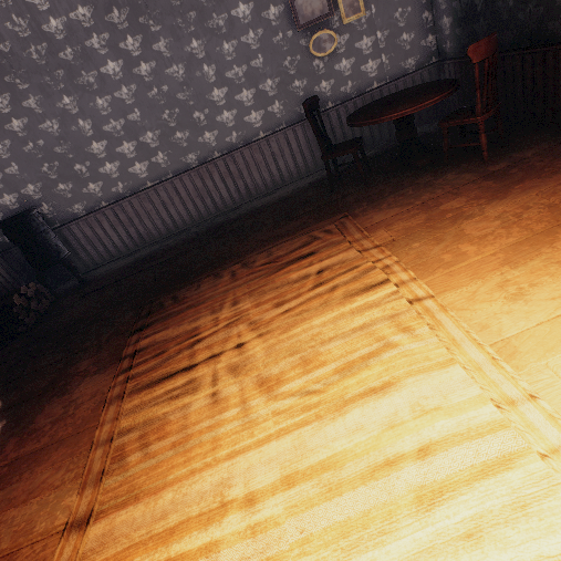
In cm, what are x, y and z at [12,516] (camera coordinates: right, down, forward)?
(-167, 147, 234)

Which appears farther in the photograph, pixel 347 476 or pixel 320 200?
pixel 320 200

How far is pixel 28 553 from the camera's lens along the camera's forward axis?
6.88 ft

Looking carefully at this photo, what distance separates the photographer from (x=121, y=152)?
547cm

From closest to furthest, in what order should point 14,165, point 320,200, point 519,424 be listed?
1. point 519,424
2. point 320,200
3. point 14,165

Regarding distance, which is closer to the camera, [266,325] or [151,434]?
[151,434]

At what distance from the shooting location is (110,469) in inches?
91.1

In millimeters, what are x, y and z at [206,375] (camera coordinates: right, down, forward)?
(-546, 699, 2679)

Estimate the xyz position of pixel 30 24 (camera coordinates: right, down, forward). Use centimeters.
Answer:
(-326, -335, 459)

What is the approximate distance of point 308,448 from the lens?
1875 millimetres

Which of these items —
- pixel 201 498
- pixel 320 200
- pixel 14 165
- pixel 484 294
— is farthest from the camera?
pixel 14 165

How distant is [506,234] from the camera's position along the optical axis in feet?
8.95

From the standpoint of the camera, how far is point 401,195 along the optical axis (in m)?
4.01

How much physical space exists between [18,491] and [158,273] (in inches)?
110

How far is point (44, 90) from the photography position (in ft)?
16.2

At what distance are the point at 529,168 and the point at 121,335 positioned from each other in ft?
14.8

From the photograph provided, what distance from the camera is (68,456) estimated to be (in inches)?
103

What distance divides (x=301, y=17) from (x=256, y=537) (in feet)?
19.5

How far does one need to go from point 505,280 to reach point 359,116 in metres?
3.03

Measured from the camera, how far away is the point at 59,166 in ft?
17.8

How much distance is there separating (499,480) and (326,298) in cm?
166

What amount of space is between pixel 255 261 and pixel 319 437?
2.34 m

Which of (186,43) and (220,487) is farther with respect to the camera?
(186,43)
